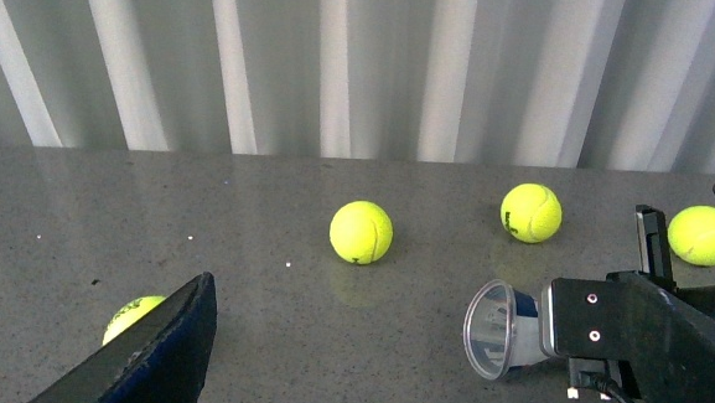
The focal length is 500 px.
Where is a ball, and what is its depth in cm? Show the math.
Position in the image: (700, 236)
Edge pixels: (687, 209), (714, 265)
Size in pixels = √((714 − 687)² + (265 − 209)²) = 62 px
Actual size ≈ 6.6 cm
Depth = focal length × actual size / size in pixels = 500 × 6.6 / 62 = 53.2 cm
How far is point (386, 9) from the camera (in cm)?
64.4
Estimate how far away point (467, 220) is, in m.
0.626
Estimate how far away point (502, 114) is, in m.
0.731
